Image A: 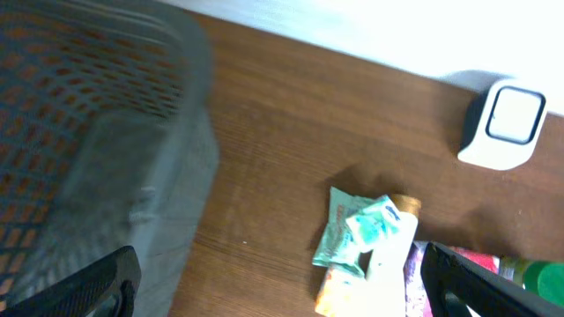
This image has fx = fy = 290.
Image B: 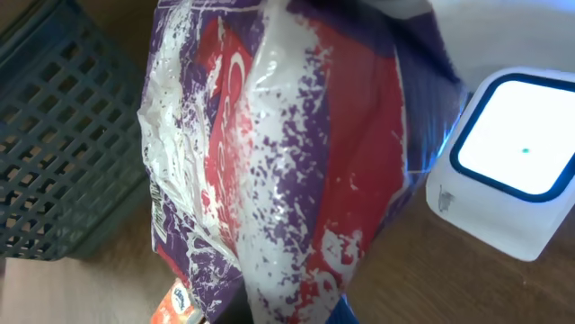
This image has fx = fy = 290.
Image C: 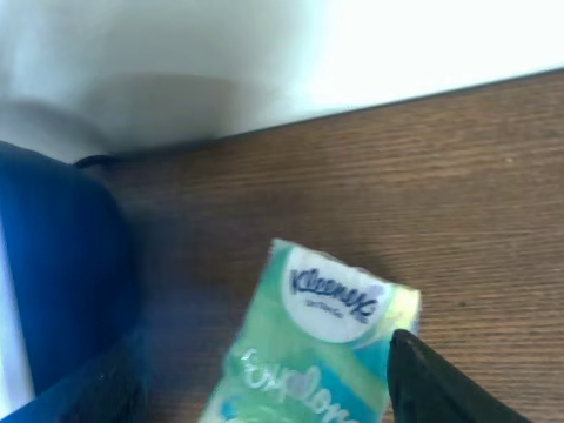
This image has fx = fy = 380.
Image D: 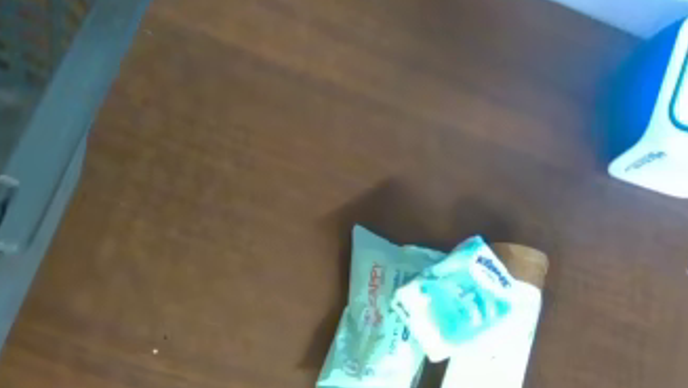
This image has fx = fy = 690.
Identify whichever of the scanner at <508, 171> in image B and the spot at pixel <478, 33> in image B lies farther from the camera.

spot at pixel <478, 33> in image B

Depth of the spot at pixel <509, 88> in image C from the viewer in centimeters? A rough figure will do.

15

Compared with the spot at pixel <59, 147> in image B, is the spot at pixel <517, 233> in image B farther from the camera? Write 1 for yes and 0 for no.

0

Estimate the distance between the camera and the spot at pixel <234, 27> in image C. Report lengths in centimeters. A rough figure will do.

13

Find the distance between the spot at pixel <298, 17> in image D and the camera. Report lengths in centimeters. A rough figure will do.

56

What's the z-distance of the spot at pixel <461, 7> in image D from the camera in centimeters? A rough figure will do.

61

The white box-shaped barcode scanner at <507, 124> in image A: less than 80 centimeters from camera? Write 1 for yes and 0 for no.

1

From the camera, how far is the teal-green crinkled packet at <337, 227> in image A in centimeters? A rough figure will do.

45

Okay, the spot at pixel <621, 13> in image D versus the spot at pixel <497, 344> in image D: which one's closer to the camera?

spot at pixel <497, 344> in image D

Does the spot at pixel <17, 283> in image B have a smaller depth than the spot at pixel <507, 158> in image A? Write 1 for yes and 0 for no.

0

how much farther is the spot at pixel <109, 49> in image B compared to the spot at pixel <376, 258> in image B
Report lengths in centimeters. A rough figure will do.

11

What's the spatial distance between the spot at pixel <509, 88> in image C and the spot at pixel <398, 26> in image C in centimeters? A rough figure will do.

5

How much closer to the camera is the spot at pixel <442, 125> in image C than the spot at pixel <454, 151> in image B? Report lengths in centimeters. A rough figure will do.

8

